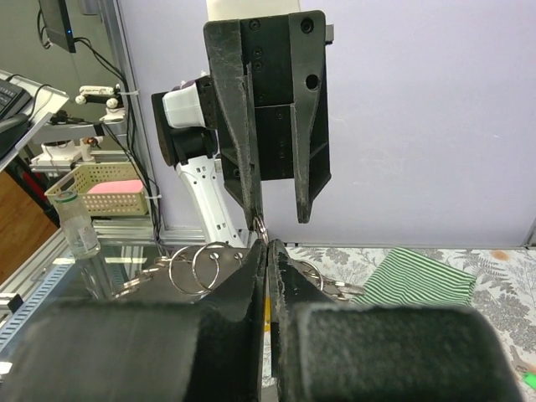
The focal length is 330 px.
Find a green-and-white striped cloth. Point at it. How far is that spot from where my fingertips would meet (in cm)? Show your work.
Where the fingertips would meet: pixel (269, 245), depth ≈ 14.9 cm
Green-and-white striped cloth: pixel (408, 278), depth ≈ 72.4 cm
Forward = object depth − fingertip depth = 72.4 − 14.9 = 57.5 cm
Right of the fingertips ≈ 30.5 cm
Down from the fingertips ≈ 14.5 cm
Straight-line distance = √(forward² + right² + down²) = √(57.5² + 30.5² + 14.5²) = 66.7 cm
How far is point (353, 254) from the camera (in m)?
0.81
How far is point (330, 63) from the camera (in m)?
0.69
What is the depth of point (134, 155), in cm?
78.5
